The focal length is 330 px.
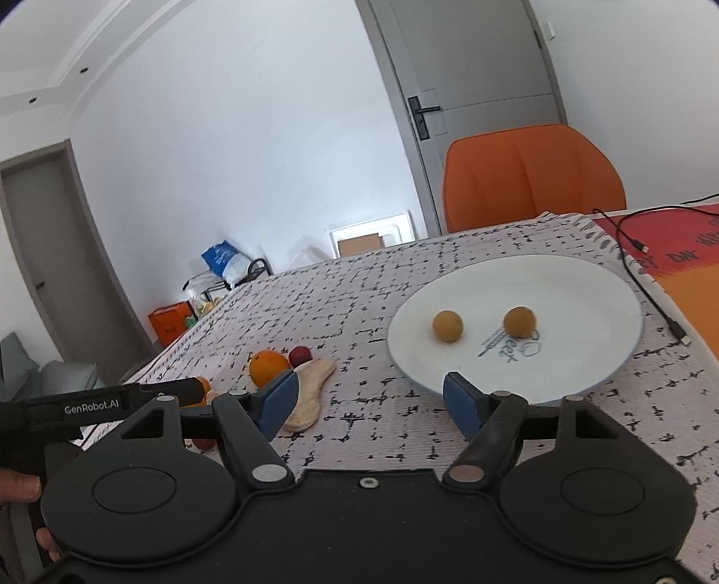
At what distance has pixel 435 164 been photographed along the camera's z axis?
1595mm

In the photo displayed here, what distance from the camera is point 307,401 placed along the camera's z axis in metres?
0.26

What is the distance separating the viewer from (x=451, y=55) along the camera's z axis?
4.303ft

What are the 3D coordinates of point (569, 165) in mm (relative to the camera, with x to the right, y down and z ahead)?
(491, -325, 673)

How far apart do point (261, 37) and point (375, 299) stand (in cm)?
185.4

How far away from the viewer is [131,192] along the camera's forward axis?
76.48 inches

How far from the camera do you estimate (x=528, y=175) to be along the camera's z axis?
72.6cm

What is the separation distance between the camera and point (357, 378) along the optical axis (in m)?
0.29

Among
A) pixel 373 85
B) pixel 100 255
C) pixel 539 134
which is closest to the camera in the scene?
pixel 539 134

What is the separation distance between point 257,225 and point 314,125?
70.1cm

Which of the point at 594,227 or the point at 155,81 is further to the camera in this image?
the point at 155,81

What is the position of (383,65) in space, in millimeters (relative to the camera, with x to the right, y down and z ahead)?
(70, -1165, 1396)

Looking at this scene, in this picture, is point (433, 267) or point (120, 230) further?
point (120, 230)

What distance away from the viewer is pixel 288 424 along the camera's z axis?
0.24 metres

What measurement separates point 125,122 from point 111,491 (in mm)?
2720

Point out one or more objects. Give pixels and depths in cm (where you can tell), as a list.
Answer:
- red-orange mat (688, 256)
- plate (584, 288): 25.2 cm
- black cable (677, 329)

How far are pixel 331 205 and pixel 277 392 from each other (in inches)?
70.79

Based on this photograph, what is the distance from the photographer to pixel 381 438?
0.709 ft
